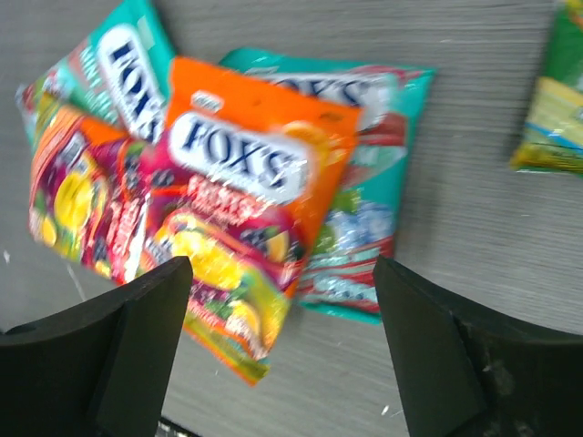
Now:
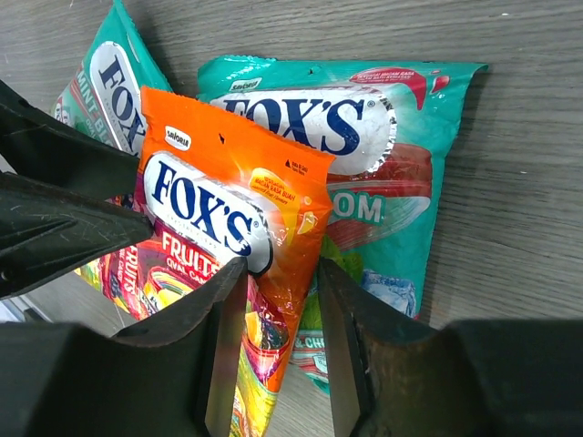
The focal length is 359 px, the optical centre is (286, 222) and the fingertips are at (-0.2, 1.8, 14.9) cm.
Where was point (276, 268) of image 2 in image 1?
[307, 192]
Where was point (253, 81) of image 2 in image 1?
[269, 68]
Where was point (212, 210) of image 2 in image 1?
[250, 154]
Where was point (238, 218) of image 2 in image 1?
[274, 157]
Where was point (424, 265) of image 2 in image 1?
[398, 198]
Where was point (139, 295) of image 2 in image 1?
[145, 245]
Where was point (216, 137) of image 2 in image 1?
[251, 99]
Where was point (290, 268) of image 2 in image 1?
[317, 192]
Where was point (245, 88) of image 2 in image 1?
[263, 73]
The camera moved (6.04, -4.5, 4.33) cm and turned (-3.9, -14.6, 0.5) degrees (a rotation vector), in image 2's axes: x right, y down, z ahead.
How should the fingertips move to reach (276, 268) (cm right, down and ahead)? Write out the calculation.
In image 1: (307, 192)
Lens distortion: small
Without the rotation = (307, 192) rotated by (3.9, 14.6, -0.5) degrees = (403, 164)
Parallax in x = 403 - 276 = 127 px
Pixels from centre = 403 - 286 = 117 px
Depth = (focal length * move right - pixels from centre * move ahead) / parallax = (359 * 6.04 - 117 * 4.33) / 127 = (2168.36 - 506.61) / 127 = 1661.75 / 127 = 13.1 cm
Right of the camera = (x - centre x) * depth / focal length = (276 - 286) * 13.1 / 359 = -0.4 cm
Down from the camera = (y - centre y) * depth / focal length = (268 - 222) * 13.1 / 359 = 1.7 cm
Offset = (right, down, depth) - fingertips = (-0.4, 1.7, 13.1) - (-0.2, 1.8, 14.9) = (-0.2, -0.1, -1.8) cm
If I closed now, would that point be between the fingertips? maybe
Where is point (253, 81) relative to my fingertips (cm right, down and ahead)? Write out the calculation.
In image 1: (269, 68)
Lens distortion: small
Without the rotation = (269, 68) rotated by (3.9, 14.6, -0.5) degrees = (361, 34)
Parallax in x = 361 - 253 = 108 px
Pixels from centre = 361 - 286 = 75 px
Depth = (focal length * move right - pixels from centre * move ahead) / parallax = (359 * 6.04 - 75 * 4.33) / 108 = (2168.36 - 324.75) / 108 = 1843.61 / 108 = 17.1 cm
Right of the camera = (x - centre x) * depth / focal length = (253 - 286) * 17.1 / 359 = -1.6 cm
Down from the camera = (y - centre y) * depth / focal length = (81 - 222) * 17.1 / 359 = -6.7 cm
Offset = (right, down, depth) - fingertips = (-1.6, -6.7, 17.1) - (-0.2, 1.8, 14.9) = (-1.4, -8.5, 2.2) cm
If I closed now, would that point be between the fingertips? no
